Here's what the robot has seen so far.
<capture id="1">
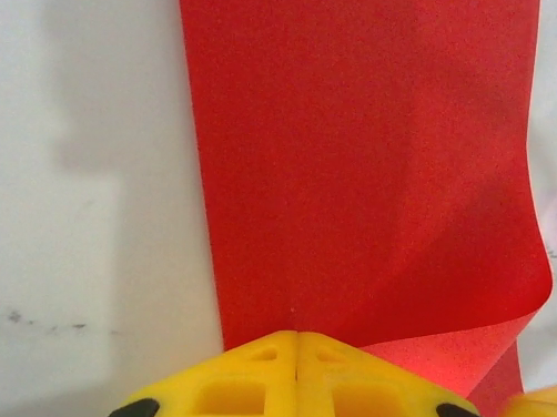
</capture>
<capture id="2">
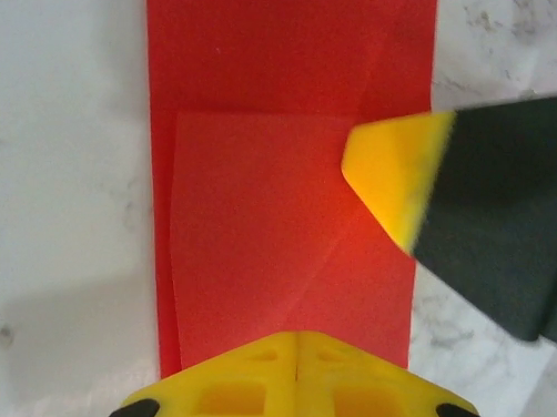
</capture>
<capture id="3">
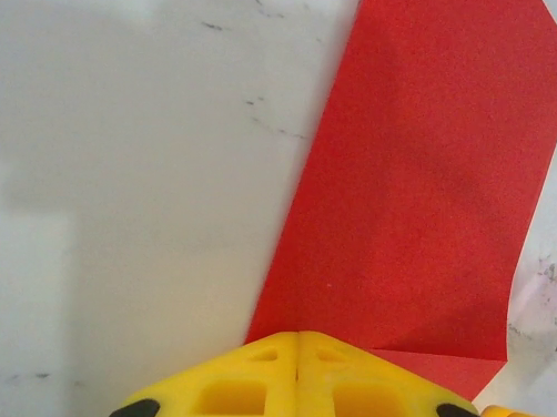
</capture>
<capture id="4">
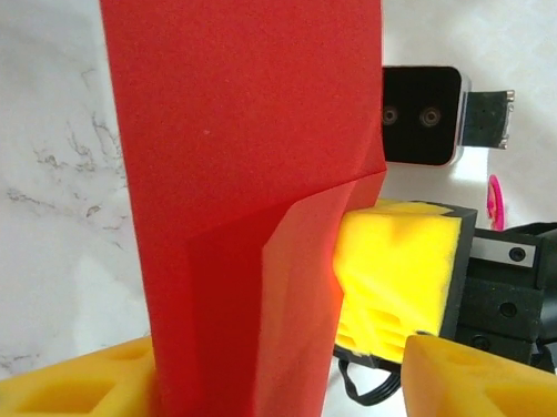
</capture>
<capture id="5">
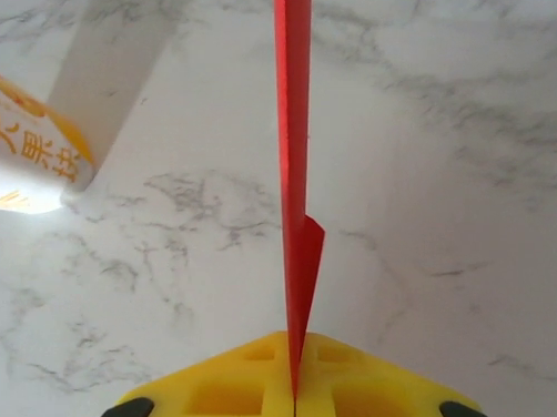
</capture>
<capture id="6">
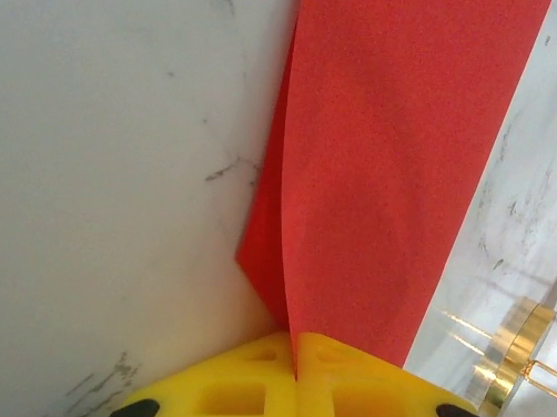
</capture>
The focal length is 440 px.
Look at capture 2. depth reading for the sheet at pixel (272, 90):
117 millimeters.
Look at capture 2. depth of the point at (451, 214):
99 millimeters.
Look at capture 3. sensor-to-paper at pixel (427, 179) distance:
107 millimeters.
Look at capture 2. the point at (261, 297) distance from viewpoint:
125 millimeters.
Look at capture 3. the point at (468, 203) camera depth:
120 millimeters.
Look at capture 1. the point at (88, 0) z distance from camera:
63 millimeters.
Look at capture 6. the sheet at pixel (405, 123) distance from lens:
96 millimeters.
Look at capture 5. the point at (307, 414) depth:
61 millimeters.
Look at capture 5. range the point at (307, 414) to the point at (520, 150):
170 millimeters.
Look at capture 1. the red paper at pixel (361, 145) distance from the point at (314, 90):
16 millimeters.
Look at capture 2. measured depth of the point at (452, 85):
156 millimeters.
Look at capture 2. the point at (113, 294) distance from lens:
103 millimeters.
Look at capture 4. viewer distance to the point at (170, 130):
63 millimeters.
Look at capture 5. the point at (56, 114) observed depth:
253 millimeters.
